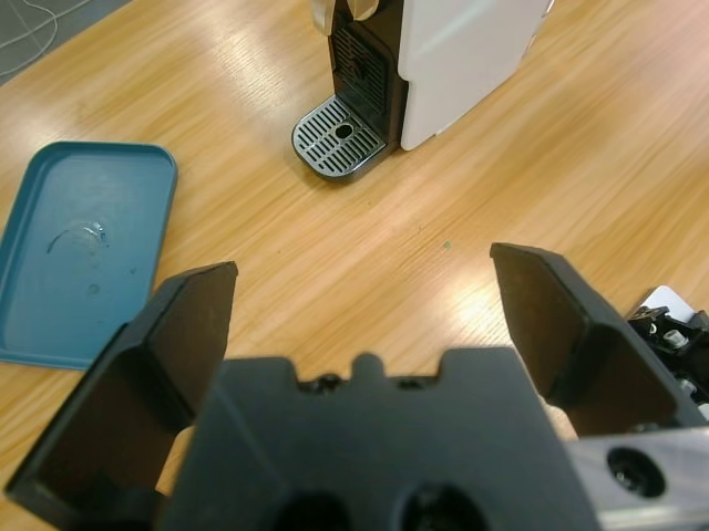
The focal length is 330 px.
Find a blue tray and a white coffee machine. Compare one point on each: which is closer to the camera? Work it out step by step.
Blue tray: at (84, 231), depth ≈ 34.3 cm
White coffee machine: at (414, 63), depth ≈ 24.7 cm
Comparison: 24.7 < 34.3
Closer to the camera: white coffee machine
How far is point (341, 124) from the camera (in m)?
0.34
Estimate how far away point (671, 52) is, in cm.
39.7
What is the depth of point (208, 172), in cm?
36.0
